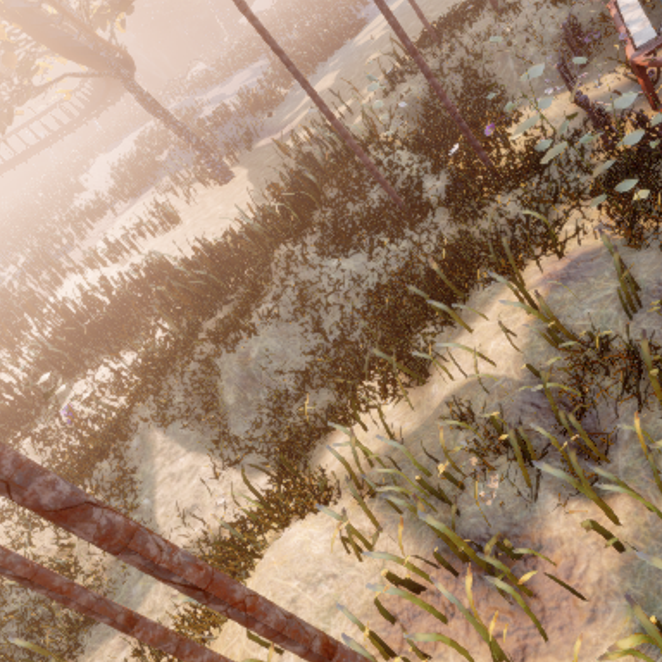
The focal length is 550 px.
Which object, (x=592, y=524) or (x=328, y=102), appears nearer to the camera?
(x=592, y=524)

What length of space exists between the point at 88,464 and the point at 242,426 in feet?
11.6

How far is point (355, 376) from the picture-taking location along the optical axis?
408 inches

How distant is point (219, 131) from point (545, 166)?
25.0 metres

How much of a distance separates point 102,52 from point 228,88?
898 inches

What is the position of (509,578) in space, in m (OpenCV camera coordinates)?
(1.74, 2.41, 5.42)

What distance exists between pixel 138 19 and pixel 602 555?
220 ft

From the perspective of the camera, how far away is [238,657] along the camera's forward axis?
7120 millimetres

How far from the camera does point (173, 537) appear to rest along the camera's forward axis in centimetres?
1032

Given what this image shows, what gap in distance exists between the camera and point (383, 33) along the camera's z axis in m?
25.3

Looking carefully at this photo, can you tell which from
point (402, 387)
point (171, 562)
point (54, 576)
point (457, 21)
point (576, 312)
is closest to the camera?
point (171, 562)

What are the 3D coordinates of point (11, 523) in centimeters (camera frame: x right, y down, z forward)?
(-770, 461, 1344)

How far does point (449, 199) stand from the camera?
12495 mm

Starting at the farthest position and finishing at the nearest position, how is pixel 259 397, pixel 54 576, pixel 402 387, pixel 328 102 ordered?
pixel 328 102
pixel 259 397
pixel 402 387
pixel 54 576

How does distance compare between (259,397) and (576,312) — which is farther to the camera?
(259,397)

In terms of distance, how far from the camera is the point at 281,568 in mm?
7480

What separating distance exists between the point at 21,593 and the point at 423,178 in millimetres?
12519

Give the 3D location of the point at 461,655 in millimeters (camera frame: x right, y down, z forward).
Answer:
(1320, 3283, 5644)

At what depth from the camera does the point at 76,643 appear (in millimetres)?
9536

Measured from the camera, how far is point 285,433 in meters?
10.6

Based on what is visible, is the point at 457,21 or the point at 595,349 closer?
the point at 595,349

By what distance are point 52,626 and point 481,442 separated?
8.46 meters

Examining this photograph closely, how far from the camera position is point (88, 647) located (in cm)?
967
